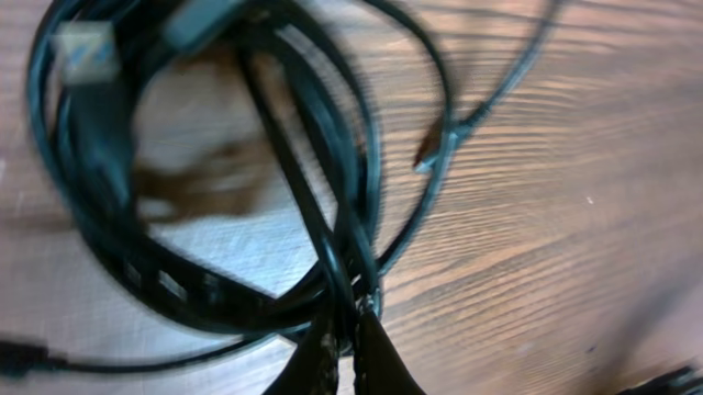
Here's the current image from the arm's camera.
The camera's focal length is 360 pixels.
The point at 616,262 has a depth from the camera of 10.2 in.
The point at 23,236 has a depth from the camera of 5.1 in.
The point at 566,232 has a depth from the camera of 8.9 in.
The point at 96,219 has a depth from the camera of 4.6 in.
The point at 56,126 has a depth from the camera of 4.3 in.
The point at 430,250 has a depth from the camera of 7.7 in.
